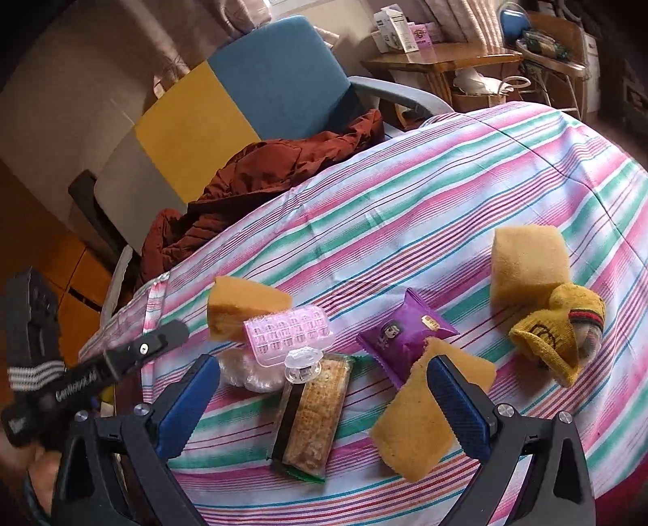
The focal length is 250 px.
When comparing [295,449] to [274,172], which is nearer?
[295,449]

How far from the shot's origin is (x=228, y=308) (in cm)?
19.5

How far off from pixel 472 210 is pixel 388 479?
255mm

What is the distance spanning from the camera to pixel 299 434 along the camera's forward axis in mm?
162

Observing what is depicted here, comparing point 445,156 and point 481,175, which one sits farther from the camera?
point 445,156

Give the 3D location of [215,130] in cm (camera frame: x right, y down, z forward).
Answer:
(-37.1, -52.7, 68.4)

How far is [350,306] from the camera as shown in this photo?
22.6 cm

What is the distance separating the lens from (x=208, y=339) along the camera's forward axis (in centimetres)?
28.2

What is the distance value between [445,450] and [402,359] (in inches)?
2.78

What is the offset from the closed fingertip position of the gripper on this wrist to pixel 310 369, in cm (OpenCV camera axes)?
(-1.0, 2.8, 5.1)

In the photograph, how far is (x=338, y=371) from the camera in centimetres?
18.2

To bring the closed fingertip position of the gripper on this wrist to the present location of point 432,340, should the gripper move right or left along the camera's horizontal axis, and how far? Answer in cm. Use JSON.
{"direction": "right", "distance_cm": 6.8}

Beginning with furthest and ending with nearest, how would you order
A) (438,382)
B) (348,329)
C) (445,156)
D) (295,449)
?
(445,156) > (348,329) > (295,449) > (438,382)

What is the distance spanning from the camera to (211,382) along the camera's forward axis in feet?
0.328

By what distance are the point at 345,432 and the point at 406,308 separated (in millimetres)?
106

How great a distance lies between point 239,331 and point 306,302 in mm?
74

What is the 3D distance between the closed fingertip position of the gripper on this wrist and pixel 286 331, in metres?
0.057

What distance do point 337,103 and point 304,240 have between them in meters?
0.693

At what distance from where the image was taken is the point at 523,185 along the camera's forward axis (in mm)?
200

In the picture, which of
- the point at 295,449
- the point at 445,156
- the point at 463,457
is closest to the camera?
the point at 463,457

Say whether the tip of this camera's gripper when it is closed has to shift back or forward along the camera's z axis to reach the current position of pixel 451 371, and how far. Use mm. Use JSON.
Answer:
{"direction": "back", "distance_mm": 38}

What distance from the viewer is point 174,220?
53.4cm

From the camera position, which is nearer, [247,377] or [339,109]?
[247,377]

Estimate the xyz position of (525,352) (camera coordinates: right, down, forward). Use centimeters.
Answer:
(14.2, 4.8, 12.7)

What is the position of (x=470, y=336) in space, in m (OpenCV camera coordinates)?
(0.113, 0.041, 0.164)

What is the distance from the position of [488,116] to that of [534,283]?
34.7 cm

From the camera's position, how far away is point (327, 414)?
167 millimetres
